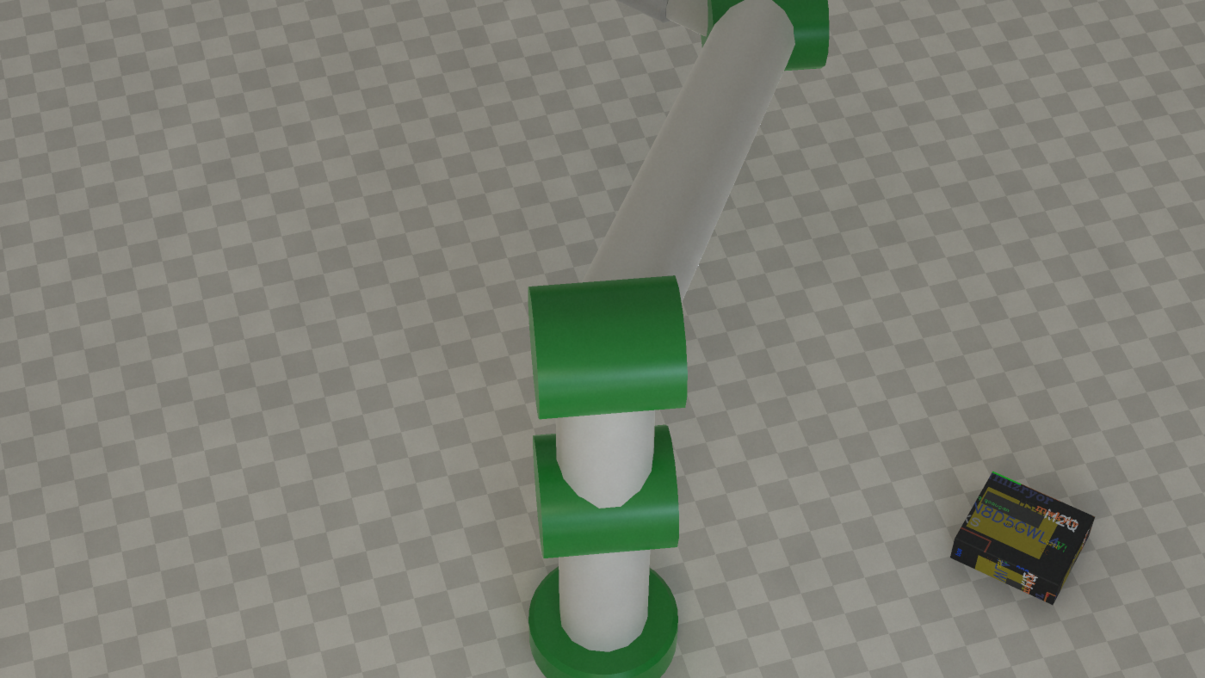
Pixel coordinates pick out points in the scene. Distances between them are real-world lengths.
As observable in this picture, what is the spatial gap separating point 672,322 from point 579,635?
1.129 feet

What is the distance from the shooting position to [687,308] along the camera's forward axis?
183.5 cm

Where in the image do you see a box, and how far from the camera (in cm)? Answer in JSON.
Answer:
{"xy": [1022, 537], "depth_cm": 166.1}

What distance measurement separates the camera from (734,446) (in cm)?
174.6

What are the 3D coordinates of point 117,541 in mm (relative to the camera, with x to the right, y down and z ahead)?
(-373, 156, 1687)

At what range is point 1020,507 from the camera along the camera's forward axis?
167.8 centimetres

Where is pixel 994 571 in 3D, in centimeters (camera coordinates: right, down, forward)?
(29.7, 17.6, 166.4)

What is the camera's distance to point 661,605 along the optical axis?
5.294 feet

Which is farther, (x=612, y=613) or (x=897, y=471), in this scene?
(x=897, y=471)

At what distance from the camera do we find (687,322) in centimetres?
182.5

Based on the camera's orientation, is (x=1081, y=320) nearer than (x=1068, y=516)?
No

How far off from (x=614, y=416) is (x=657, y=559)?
1.105 ft

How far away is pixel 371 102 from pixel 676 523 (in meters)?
0.676

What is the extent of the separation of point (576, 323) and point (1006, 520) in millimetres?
496

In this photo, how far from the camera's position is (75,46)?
6.644 ft

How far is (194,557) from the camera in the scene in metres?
1.679

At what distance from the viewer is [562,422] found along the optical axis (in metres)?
1.396

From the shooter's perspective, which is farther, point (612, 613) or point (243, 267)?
point (243, 267)
